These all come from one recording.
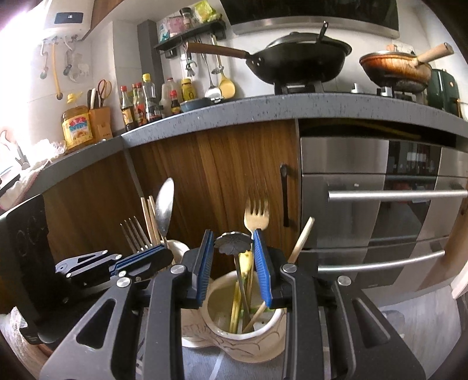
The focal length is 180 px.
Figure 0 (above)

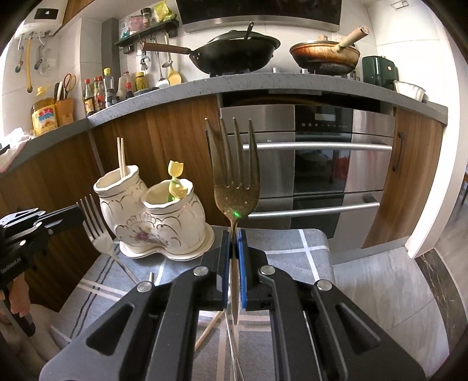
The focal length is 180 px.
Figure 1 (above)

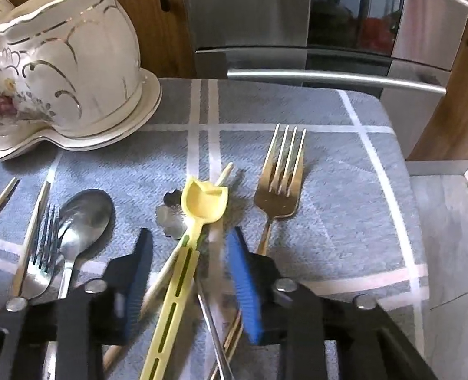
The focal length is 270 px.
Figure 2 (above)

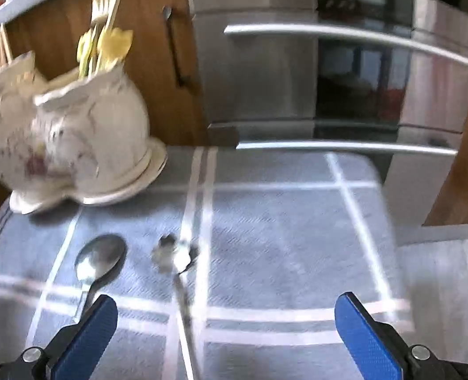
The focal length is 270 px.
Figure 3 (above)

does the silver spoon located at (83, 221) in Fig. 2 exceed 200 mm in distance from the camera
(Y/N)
N
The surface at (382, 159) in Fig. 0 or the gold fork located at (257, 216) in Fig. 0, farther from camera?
the surface at (382, 159) in Fig. 0
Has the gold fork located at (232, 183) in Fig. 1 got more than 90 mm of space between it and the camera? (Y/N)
Y
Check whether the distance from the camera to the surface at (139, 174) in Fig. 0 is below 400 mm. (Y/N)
N
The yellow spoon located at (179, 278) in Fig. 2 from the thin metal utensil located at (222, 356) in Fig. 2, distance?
Roughly 45 mm.
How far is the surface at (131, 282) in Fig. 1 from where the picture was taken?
The camera is 240 mm from the surface at (131, 282) in Fig. 1.
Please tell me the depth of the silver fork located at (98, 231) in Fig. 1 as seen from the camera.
It's roughly 140 mm from the lens.
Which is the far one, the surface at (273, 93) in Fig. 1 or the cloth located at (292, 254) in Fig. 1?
The surface at (273, 93) in Fig. 1 sits farther back.
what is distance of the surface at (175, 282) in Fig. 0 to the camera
71 mm, roughly.
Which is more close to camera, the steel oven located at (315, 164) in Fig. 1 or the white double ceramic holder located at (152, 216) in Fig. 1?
The white double ceramic holder, I think.
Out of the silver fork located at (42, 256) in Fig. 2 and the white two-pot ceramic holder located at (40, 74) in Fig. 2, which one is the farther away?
The silver fork is further.
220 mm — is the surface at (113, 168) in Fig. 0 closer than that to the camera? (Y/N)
N
